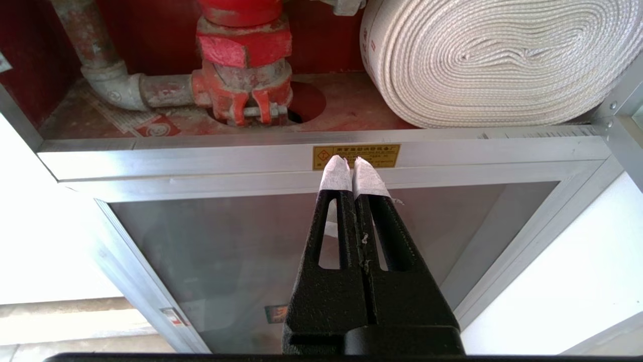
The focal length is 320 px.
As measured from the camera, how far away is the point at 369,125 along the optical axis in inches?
14.31

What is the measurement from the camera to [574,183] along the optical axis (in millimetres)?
414

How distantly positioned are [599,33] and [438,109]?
16.2 cm

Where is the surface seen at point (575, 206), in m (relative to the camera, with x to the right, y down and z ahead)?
(0.354, 0.034, 0.452)

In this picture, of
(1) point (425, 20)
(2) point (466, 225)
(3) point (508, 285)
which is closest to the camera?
(1) point (425, 20)

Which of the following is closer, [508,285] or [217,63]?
[217,63]

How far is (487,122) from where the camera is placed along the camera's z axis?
0.358 m

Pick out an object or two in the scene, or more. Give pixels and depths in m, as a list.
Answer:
- white rolled hose [497, 61]: 0.322 m
- red valve [243, 44]: 0.295 m

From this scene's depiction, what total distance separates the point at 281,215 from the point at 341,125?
0.136 meters

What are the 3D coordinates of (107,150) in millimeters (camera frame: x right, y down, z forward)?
(-210, -31, 313)

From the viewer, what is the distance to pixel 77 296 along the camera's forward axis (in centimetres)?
96.5

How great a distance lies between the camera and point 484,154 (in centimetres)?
35.8

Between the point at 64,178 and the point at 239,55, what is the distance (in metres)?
0.222

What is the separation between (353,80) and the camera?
435 mm

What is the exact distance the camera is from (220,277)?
0.514 m

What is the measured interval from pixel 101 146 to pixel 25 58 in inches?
5.20

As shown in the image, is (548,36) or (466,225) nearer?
(548,36)

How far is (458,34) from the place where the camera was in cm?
30.1
